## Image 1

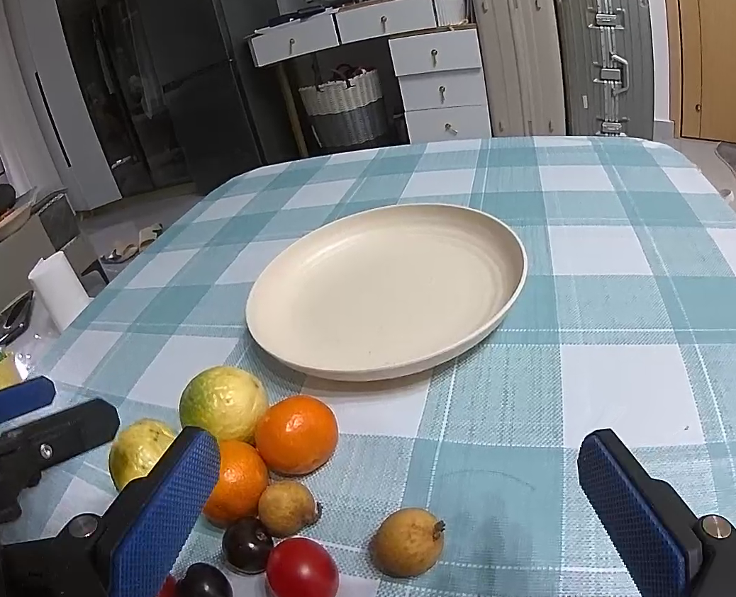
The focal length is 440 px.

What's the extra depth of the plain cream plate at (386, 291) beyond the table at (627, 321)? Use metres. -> 0.1 m
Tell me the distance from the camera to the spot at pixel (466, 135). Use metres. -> 1.8 m
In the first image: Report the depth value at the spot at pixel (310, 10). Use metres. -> 1.7 m
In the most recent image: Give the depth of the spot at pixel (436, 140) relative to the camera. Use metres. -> 1.9 m
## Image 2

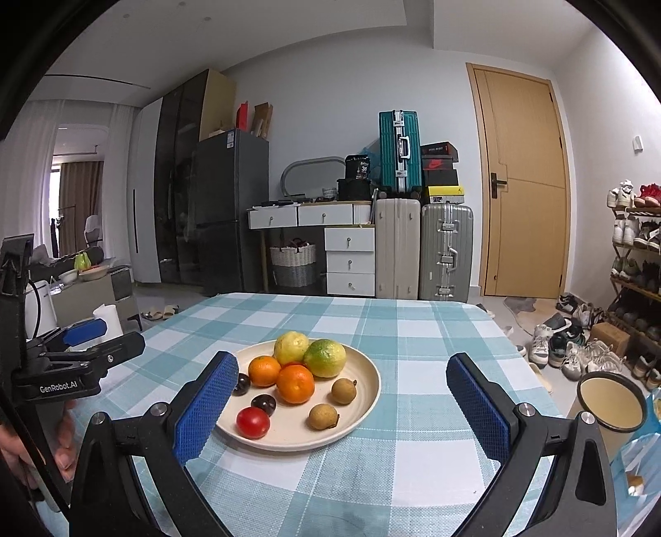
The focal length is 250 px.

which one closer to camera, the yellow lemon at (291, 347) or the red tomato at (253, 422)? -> The red tomato
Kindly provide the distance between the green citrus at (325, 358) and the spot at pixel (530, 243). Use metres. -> 2.6 m
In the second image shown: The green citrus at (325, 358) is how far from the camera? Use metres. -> 0.3 m
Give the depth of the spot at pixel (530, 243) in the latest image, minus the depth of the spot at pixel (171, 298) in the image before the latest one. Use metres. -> 1.6 m
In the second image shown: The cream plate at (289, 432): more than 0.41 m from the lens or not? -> No
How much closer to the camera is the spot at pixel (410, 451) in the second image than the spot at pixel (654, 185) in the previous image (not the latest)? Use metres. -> 0.2 m
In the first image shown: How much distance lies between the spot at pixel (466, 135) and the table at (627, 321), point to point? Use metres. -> 1.7 m
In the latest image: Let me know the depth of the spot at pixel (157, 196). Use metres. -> 2.3 m
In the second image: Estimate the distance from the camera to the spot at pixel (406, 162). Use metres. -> 1.7 m
